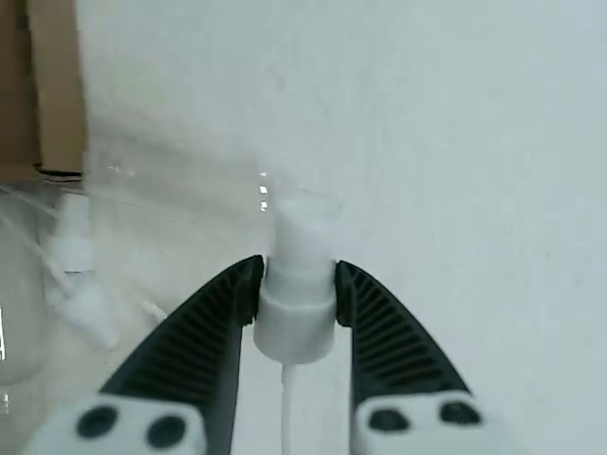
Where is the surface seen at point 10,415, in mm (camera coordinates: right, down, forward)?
(-167, 105, 235)

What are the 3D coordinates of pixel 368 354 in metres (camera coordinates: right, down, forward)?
(0.013, 0.029, 0.097)

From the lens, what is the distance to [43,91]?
0.634 ft

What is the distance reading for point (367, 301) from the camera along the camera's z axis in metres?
0.118

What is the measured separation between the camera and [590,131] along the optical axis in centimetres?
24.8

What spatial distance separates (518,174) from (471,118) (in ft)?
0.139

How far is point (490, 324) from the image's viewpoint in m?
0.253

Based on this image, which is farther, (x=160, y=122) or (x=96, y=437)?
(x=160, y=122)

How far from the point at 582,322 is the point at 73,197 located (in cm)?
30.0

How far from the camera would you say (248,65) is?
0.761 feet

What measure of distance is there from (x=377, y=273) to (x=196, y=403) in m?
0.172

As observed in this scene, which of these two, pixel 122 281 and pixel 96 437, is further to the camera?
pixel 122 281

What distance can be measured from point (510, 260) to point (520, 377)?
0.234 feet

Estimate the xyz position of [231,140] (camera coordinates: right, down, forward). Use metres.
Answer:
(-0.043, -0.048, 0.235)

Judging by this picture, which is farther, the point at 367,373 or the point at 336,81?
the point at 336,81

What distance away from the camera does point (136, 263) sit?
0.238m

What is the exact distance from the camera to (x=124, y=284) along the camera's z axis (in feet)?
0.782

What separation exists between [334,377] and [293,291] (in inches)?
5.67

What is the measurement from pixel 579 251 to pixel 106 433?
0.265m

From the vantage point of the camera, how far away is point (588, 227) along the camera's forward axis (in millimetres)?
252

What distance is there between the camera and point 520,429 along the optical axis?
10.18 inches
